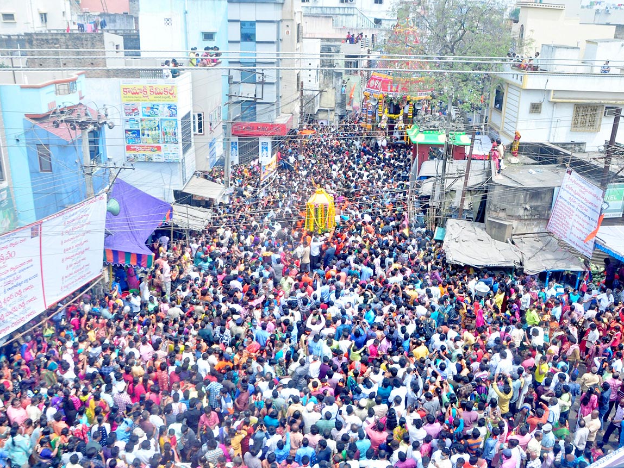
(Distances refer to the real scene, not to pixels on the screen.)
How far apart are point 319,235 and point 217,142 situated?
11613 millimetres

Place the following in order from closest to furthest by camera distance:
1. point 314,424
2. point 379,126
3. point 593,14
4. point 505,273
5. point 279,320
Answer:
point 314,424 < point 279,320 < point 505,273 < point 379,126 < point 593,14

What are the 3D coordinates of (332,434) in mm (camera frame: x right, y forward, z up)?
(266, 7920, -2547)

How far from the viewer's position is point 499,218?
15903mm

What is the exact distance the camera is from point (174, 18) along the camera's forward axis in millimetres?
30216

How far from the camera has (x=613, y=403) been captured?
9.47 m

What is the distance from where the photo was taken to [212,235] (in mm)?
16127

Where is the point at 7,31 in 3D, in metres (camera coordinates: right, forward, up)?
(-16.12, 33.04, 10.72)

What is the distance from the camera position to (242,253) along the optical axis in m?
14.9

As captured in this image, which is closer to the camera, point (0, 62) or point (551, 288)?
point (551, 288)

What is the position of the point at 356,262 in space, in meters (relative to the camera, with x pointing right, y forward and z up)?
(0.97, 13.70, -0.63)

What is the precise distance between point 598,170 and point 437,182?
4.33 metres

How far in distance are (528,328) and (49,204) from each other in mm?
12654

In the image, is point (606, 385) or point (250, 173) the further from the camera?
point (250, 173)

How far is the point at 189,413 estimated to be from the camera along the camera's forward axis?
8.04m

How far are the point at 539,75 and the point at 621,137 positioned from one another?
4098 millimetres

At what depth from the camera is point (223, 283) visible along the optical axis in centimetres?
1253

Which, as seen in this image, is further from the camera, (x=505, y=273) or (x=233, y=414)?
(x=505, y=273)

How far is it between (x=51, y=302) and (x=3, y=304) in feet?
3.62

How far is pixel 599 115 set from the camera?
22126 mm

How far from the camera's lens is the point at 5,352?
10.3 meters

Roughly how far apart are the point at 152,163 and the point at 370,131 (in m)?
12.3

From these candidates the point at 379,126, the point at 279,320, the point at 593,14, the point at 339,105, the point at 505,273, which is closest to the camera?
the point at 279,320
